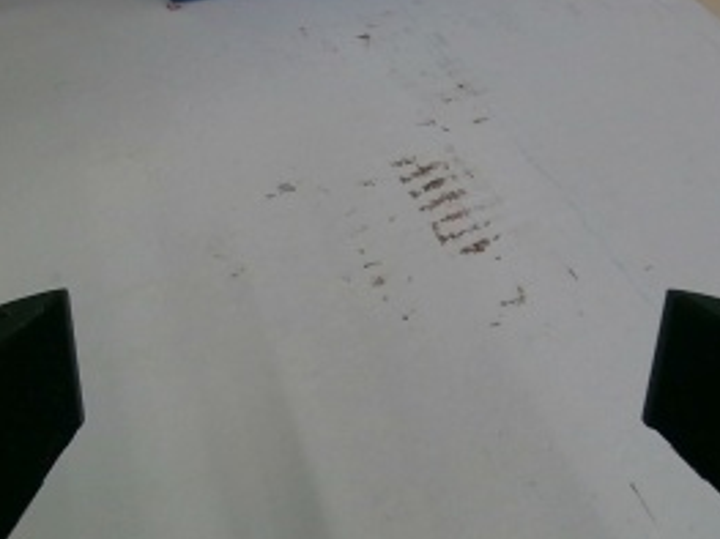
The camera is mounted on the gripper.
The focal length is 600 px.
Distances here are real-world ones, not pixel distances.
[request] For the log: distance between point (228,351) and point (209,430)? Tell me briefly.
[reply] Estimated: 4 cm.
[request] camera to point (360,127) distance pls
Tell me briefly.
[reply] I'd estimate 35 cm.
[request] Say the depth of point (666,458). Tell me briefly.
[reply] About 25 cm from the camera.
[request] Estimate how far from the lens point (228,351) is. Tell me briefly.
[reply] Around 26 cm.
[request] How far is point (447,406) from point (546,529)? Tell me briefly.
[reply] Close to 6 cm.
